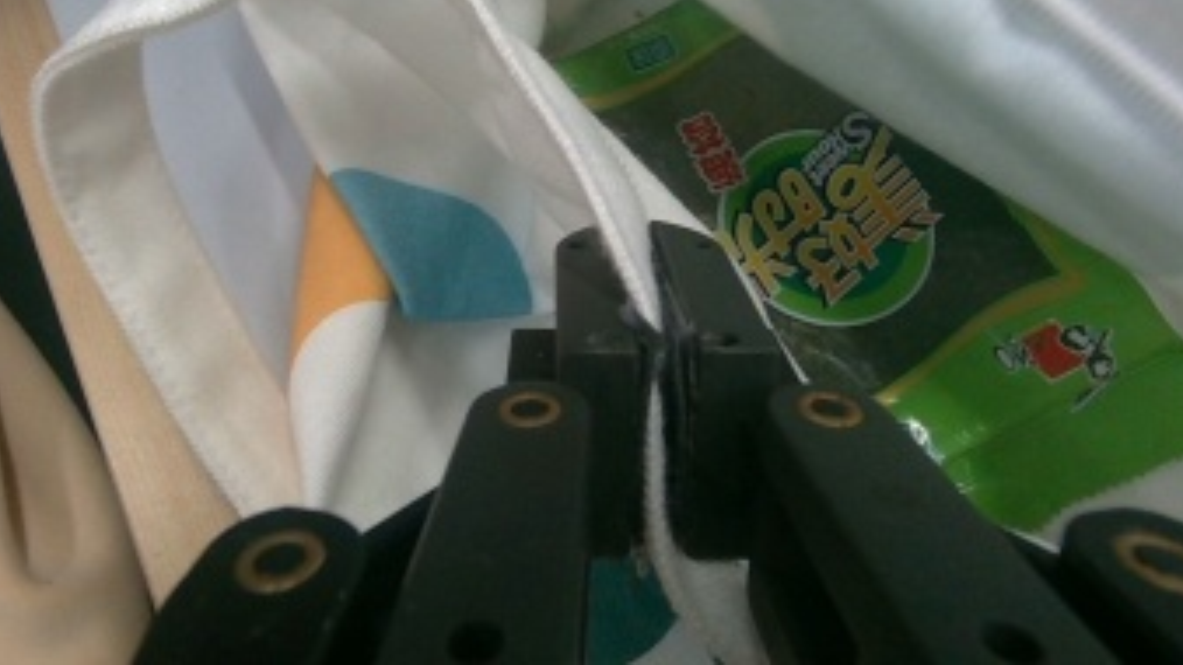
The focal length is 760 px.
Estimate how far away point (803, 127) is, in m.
0.19
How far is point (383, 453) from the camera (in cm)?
17.6
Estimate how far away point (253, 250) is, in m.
0.20
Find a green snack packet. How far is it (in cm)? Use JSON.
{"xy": [943, 306], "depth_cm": 17.0}
